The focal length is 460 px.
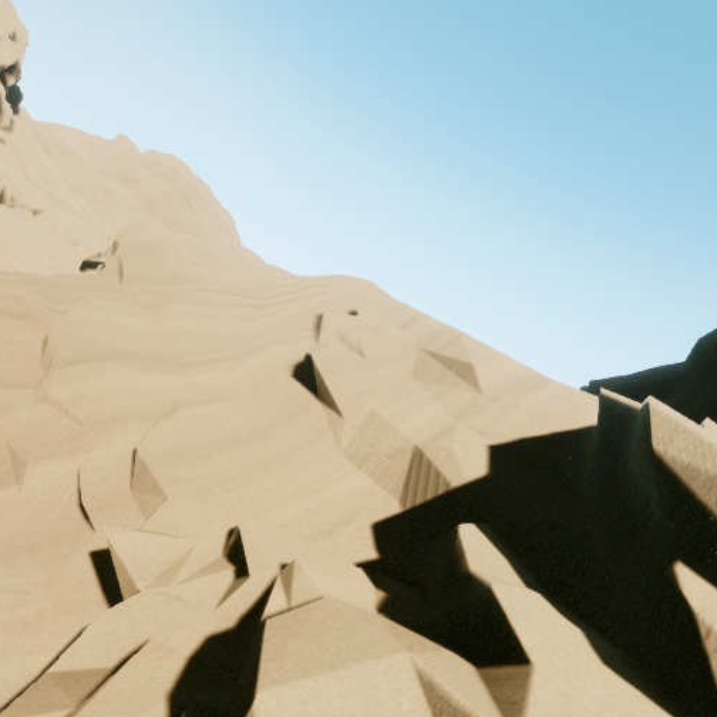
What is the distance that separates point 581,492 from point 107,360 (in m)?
5.24

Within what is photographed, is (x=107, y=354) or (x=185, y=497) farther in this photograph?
(x=107, y=354)

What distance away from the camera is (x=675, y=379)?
17072 mm

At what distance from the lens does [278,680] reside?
131cm

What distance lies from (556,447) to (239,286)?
727 cm

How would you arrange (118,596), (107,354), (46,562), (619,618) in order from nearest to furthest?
(619,618) → (118,596) → (46,562) → (107,354)

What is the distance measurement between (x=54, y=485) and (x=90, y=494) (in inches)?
18.0

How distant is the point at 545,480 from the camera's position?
2.87 metres

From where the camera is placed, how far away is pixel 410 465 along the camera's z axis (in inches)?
141

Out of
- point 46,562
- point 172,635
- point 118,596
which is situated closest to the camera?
point 172,635

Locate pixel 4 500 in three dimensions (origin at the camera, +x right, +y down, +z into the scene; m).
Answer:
(-3.23, 1.32, 4.36)

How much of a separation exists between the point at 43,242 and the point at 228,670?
33.3 meters

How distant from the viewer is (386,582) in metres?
2.78

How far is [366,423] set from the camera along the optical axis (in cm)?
417

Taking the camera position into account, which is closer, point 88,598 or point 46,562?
point 88,598

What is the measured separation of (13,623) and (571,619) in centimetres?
375

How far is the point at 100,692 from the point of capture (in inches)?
72.8

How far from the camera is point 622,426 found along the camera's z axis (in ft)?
7.75

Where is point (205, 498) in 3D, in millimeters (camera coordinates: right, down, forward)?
(-1247, 1168, 3801)

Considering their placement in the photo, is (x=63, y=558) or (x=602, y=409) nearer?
(x=602, y=409)

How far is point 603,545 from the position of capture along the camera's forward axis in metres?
2.24

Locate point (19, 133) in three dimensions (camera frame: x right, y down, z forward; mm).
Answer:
(-24831, -16486, 36492)

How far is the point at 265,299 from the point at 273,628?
7258mm
